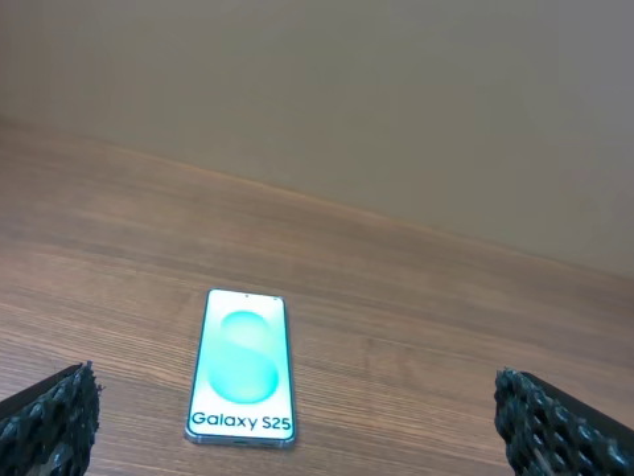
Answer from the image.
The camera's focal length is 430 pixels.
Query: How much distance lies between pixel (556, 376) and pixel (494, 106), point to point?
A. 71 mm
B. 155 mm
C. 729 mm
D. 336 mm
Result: D. 336 mm
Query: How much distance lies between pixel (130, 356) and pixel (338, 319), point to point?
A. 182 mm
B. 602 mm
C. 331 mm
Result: A. 182 mm
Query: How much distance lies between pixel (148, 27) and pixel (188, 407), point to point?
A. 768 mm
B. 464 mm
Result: B. 464 mm
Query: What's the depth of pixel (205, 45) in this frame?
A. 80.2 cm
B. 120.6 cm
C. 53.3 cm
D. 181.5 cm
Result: C. 53.3 cm
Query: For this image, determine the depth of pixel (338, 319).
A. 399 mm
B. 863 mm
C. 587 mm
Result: A. 399 mm
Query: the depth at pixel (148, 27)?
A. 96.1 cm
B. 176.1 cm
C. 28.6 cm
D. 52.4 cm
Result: D. 52.4 cm
